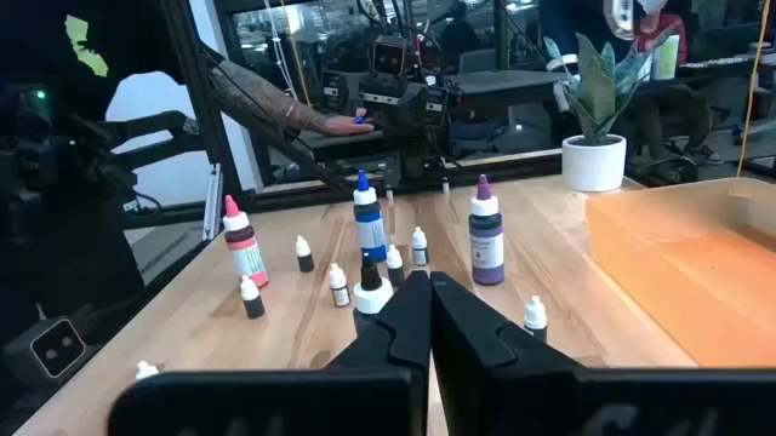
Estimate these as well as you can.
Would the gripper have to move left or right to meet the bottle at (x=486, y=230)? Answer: right
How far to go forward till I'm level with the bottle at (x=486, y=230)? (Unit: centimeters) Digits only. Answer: 27.9
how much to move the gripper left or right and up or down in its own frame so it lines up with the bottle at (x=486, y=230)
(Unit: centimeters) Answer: 8.6 to the right, 9.8 down
